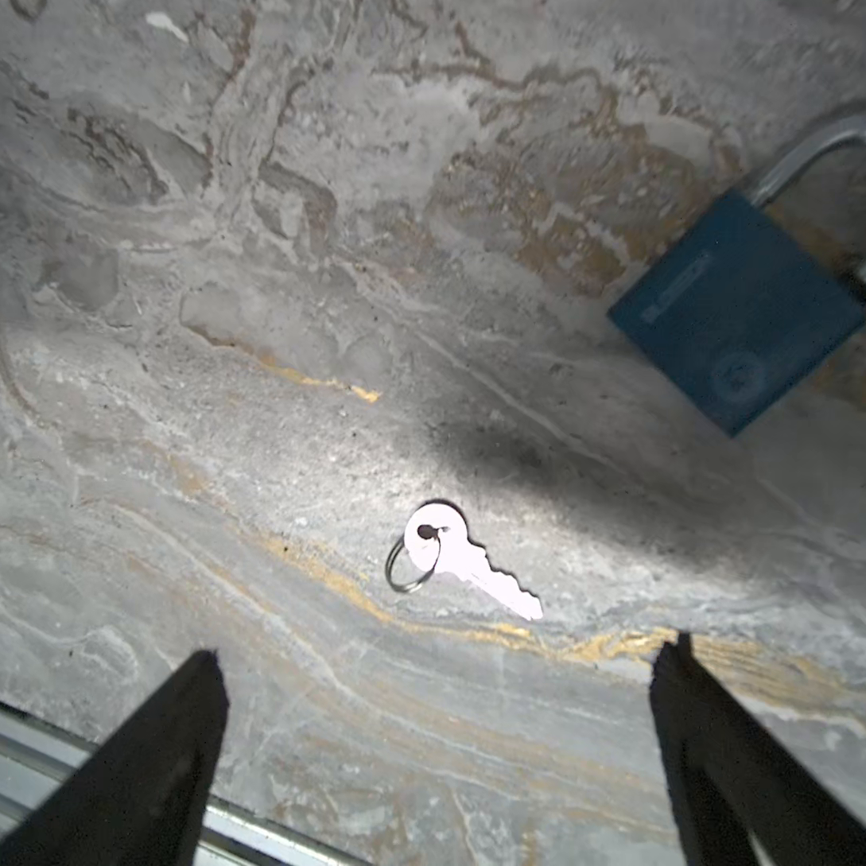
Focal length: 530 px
If the camera pans steadily, which direction, right or left, makes the lock drop out of view soonest?
A) right
B) left
B)

If the image is covered over from the bottom upward, is the key at (467, 561) hidden before the lock?
A) no
B) yes
B)

If a text caption were centered exactly between the lock and the key at (467, 561), on which side of the caption would the key at (467, 561) be: left or right?
A) left
B) right
A)

